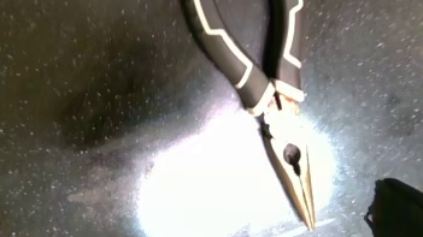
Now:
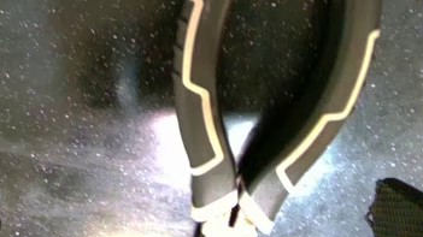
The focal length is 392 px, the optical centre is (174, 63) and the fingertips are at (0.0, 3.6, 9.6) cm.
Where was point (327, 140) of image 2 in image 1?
[301, 24]
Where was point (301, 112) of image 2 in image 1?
[278, 19]
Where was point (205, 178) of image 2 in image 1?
[248, 85]
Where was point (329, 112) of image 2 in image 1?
[292, 7]
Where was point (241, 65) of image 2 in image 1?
[232, 14]
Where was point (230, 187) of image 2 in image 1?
[266, 80]
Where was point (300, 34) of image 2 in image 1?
out of view
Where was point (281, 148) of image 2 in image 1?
[280, 44]
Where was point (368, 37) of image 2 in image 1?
out of view
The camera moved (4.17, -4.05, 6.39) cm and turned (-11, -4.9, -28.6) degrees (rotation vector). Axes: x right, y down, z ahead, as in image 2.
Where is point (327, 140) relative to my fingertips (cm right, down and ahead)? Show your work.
Match in image 1: (301, 24)
Lens distortion: small
With the camera's turn undone = (301, 24) rotated by (11, 4.9, 28.6) degrees = (364, 25)
Shift in y = 25 - 140 = -115 px
Pixels from centre = 25 - 63 = -38 px
Depth = (focal length * move down - pixels from centre * move ahead) / shift = (392 * (-4.05) - (-38) * 6.39) / (-115) = (-1587.6 - (-242.82)) / (-115) = -1344.78 / (-115) = 11.7 cm
Right of the camera = (x - centre x) * depth / focal length = (327 - 174) * 11.7 / 392 = 4.6 cm
Down from the camera = (y - centre y) * depth / focal length = (140 - 63) * 11.7 / 392 = 2.3 cm
From the fingertips = (right, down, depth) - fingertips = (4.6, 2.3, 11.7) - (0.0, 3.6, 9.6) = (4.6, -1.3, 2.1) cm
Between the fingers? no
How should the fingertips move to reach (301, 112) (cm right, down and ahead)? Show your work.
Match in image 1: (278, 19)
Lens distortion: small
With the camera's turn undone = (278, 19) rotated by (11, 4.9, 28.6) degrees = (345, 9)
Shift in y = 9 - 112 = -103 px
Pixels from centre = 9 - 63 = -54 px
Depth = (focal length * move down - pixels from centre * move ahead) / shift = (392 * (-4.05) - (-54) * 6.39) / (-103) = (-1587.6 - (-345.06)) / (-103) = -1242.54 / (-103) = 12.1 cm
Right of the camera = (x - centre x) * depth / focal length = (301 - 174) * 12.1 / 392 = 3.9 cm
Down from the camera = (y - centre y) * depth / focal length = (112 - 63) * 12.1 / 392 = 1.5 cm
From the fingertips = (right, down, depth) - fingertips = (3.9, 1.5, 12.1) - (0.0, 3.6, 9.6) = (3.9, -2.1, 2.5) cm
Between the fingers? no
